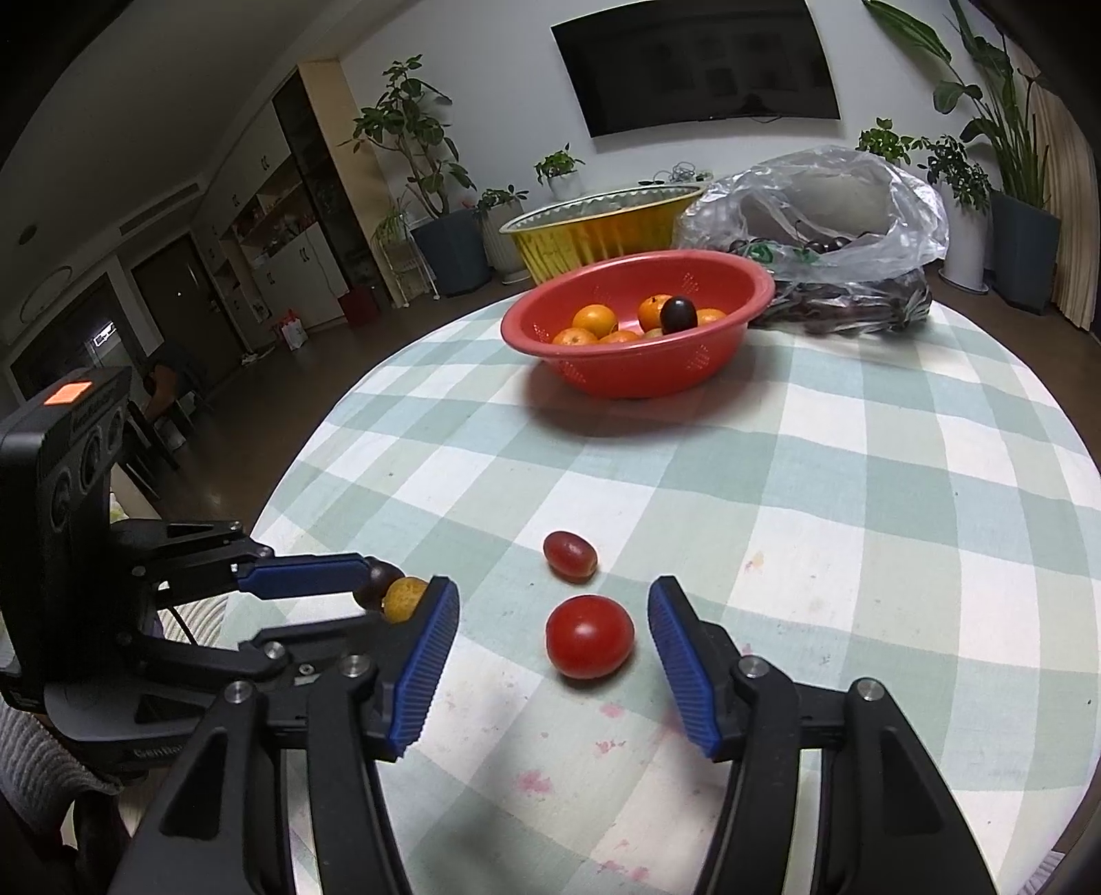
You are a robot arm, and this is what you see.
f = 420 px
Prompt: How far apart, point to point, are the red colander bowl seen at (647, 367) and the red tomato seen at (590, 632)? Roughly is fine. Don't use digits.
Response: fifteen centimetres

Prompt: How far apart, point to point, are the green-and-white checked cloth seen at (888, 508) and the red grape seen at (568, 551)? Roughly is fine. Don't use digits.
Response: sixteen centimetres

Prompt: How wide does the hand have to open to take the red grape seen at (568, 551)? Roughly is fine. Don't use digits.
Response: three centimetres

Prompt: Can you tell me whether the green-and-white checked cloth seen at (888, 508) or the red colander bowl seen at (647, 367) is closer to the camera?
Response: the green-and-white checked cloth

